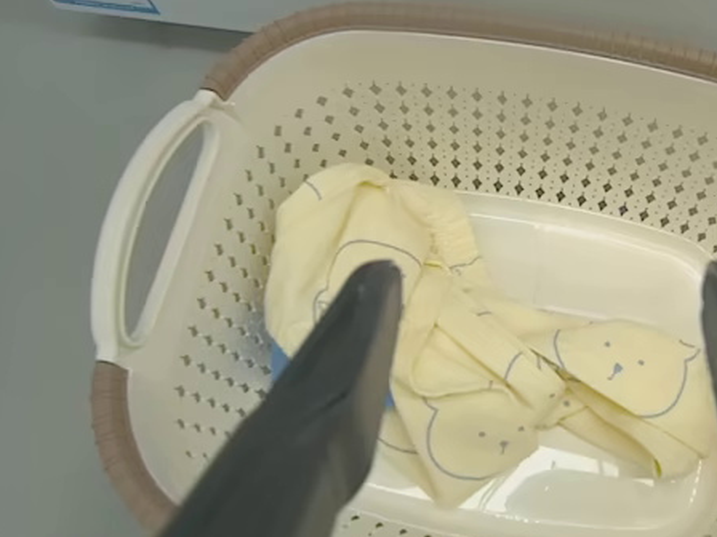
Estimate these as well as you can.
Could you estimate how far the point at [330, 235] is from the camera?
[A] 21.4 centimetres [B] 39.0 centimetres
B

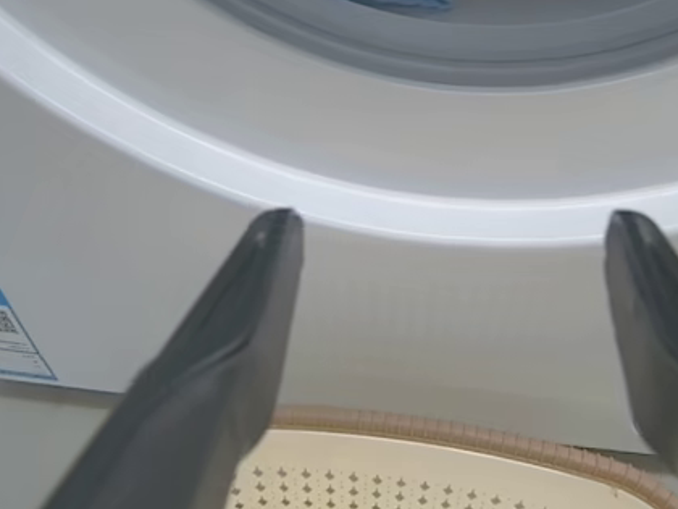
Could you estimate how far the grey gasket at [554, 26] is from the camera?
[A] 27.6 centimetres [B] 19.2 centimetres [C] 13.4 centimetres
A

